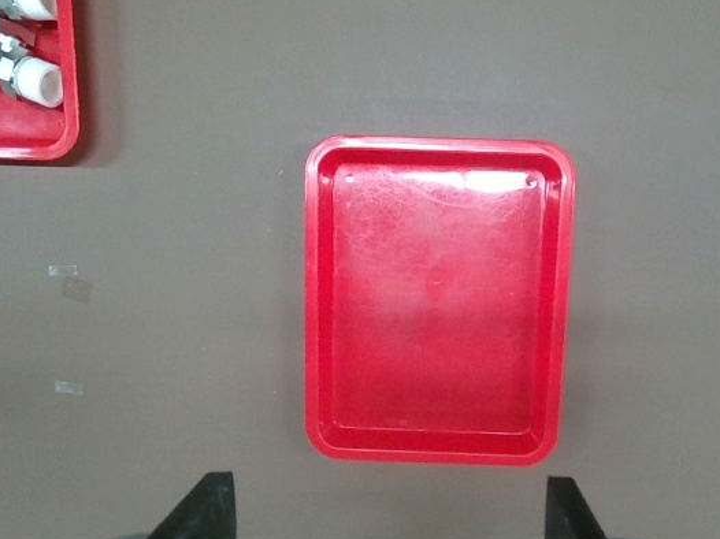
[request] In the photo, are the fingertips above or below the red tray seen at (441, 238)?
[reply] below
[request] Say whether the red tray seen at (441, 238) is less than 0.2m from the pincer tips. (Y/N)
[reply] N
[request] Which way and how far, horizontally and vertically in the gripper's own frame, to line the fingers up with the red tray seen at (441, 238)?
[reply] right by 0.026m, up by 0.073m
